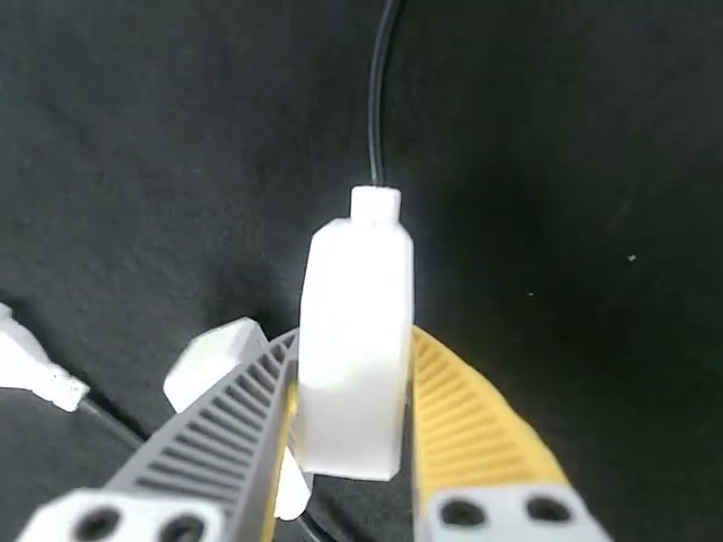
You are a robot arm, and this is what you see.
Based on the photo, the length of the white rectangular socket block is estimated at 6.0cm.
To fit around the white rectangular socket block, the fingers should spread 2.2cm.
